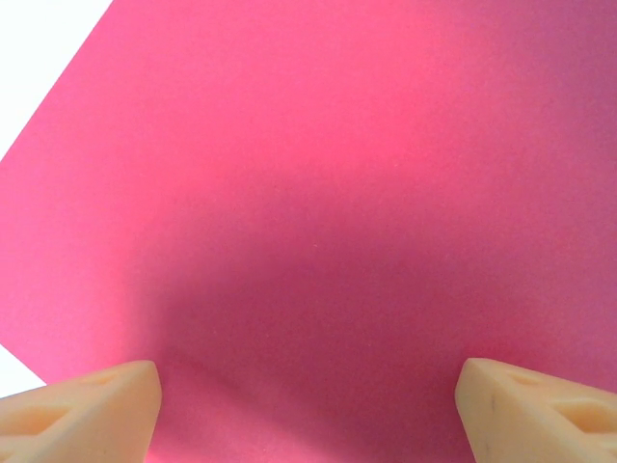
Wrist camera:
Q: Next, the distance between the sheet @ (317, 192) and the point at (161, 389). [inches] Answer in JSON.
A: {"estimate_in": 2.5}
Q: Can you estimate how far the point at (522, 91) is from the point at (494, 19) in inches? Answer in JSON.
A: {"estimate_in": 0.7}
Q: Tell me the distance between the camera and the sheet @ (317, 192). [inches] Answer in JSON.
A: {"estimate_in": 3.5}
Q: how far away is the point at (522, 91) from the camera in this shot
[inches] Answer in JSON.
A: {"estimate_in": 3.3}
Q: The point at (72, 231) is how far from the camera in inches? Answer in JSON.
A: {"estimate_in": 3.7}
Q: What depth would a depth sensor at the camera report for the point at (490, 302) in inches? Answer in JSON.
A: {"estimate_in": 3.5}
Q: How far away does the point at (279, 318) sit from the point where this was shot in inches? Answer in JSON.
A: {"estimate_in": 3.6}
